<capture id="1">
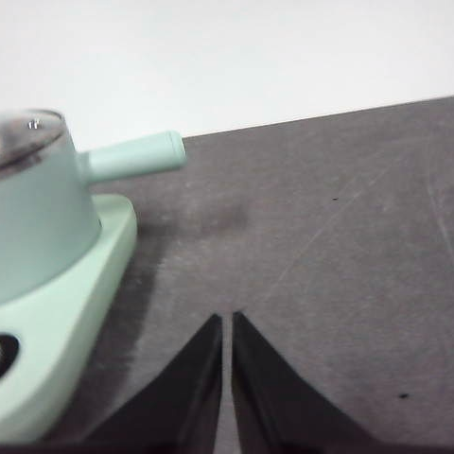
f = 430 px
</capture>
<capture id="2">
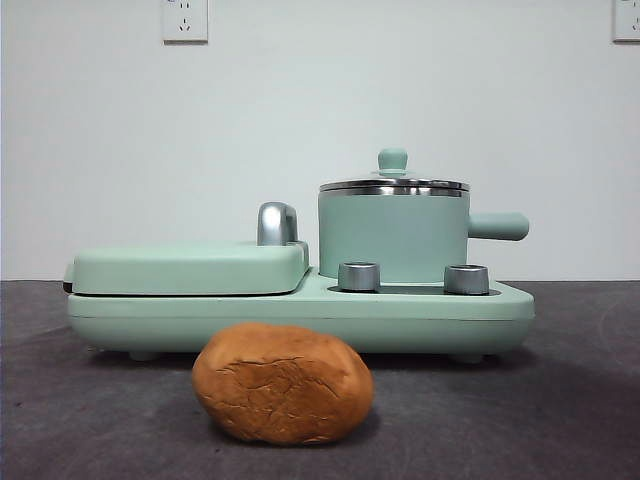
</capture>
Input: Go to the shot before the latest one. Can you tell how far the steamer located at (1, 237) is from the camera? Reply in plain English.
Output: Depth: 27.6 centimetres.
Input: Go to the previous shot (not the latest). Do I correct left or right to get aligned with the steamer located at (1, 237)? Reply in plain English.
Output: For the steamer located at (1, 237), it's left.
